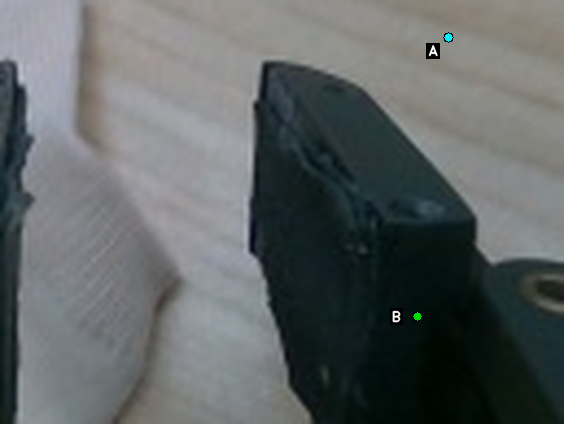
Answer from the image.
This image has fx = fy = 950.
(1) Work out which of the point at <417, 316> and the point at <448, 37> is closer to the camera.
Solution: the point at <417, 316>
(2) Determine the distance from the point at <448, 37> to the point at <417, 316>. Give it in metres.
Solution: 0.085 m
